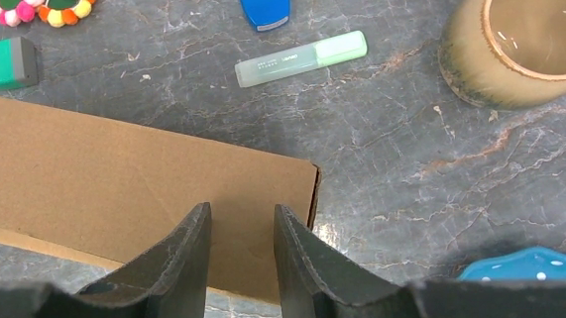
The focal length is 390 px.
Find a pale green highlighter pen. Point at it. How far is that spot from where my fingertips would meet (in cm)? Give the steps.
Where the fingertips would meet: pixel (242, 213), depth ≈ 14.9 cm
Pale green highlighter pen: pixel (329, 52), depth ≈ 33.7 cm
Forward = object depth − fingertip depth = 33.7 − 14.9 = 18.8 cm
Right of the fingertips ≈ 7.4 cm
Down from the fingertips ≈ -11.4 cm
Straight-line distance = √(forward² + right² + down²) = √(18.8² + 7.4² + (-11.4)²) = 23.2 cm
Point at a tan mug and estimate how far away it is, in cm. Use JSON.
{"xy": [513, 40], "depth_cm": 32.3}
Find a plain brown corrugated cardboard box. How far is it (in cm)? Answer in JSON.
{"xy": [80, 187], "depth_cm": 15.5}
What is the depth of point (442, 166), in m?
0.34
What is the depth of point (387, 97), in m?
0.34
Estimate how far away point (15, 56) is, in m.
0.36
